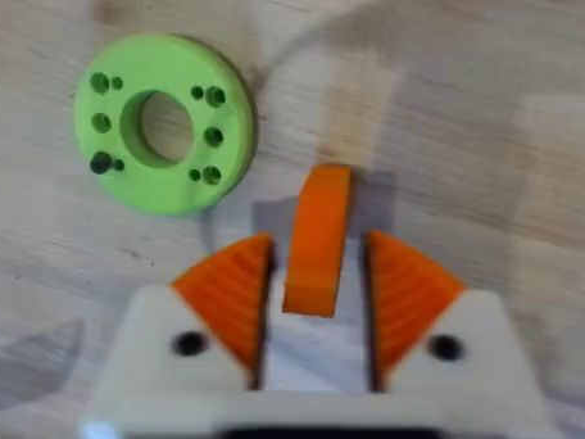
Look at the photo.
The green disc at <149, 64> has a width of 9.0 cm.
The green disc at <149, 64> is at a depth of 22.3 cm.
